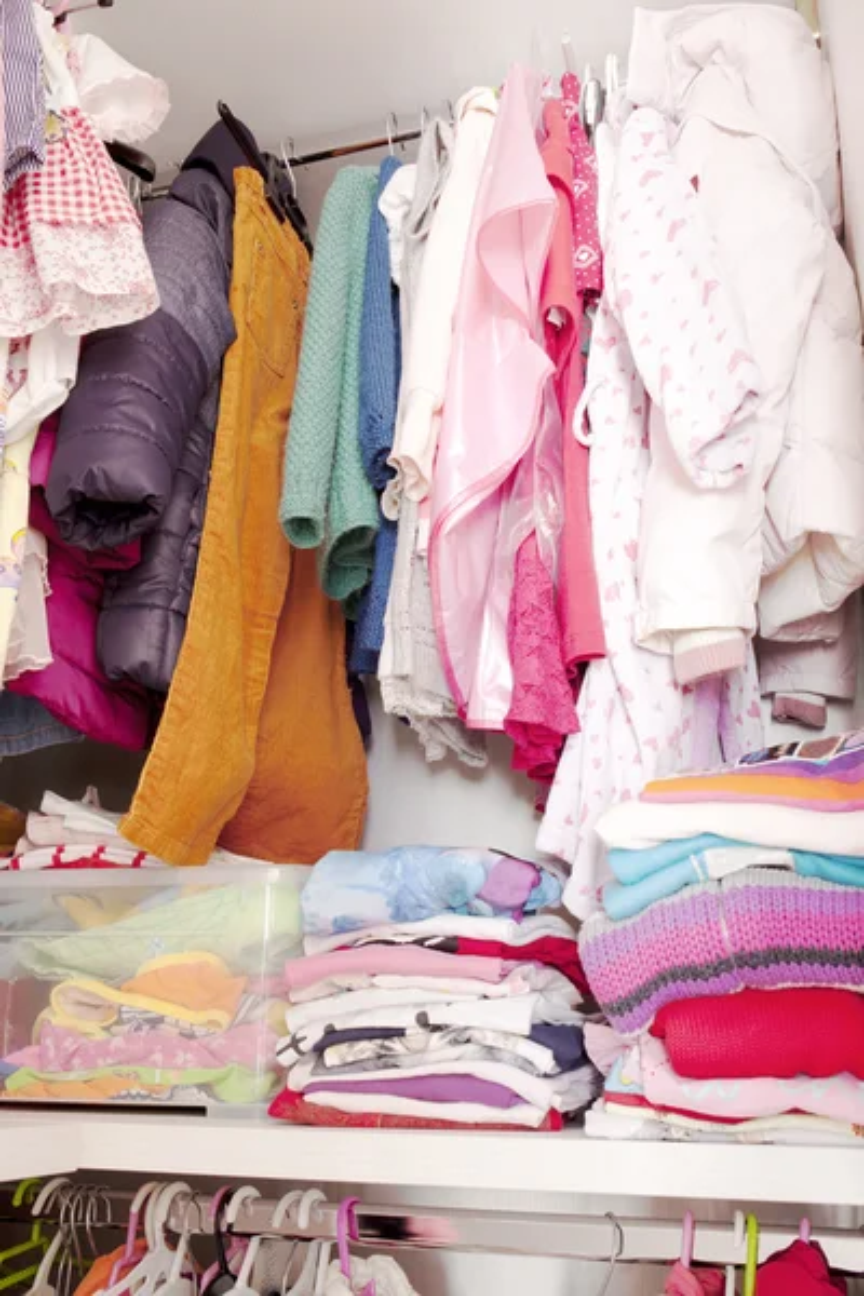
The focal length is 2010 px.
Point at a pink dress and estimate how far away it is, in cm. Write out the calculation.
Location: (536, 573)
Edge pixels: (536, 780), (556, 100)
Apparent size = √((556 - 536)² + (780 - 100)²) = 680 px
Physical size ≈ 51.0 cm
Distance = focal length · physical size / apparent size = 2010 · 51.0 / 680 = 150.8 cm
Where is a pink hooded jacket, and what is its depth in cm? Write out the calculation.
Location: (489, 411)
Edge pixels: (469, 722), (521, 68)
Apparent size = √((521 - 469)² + (722 - 68)²) = 656 px
Physical size ≈ 50.0 cm
Distance = focal length · physical size / apparent size = 2010 · 50.0 / 656 = 153.2 cm
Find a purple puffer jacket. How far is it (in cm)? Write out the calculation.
Location: (152, 426)
Edge pixels: (117, 681), (212, 132)
Apparent size = √((212 - 117)² + (681 - 132)²) = 557 px
Physical size ≈ 42.4 cm
Distance = focal length · physical size / apparent size = 2010 · 42.4 / 557 = 153.0 cm
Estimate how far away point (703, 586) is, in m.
1.423
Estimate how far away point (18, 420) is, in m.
1.454
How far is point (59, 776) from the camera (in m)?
1.937
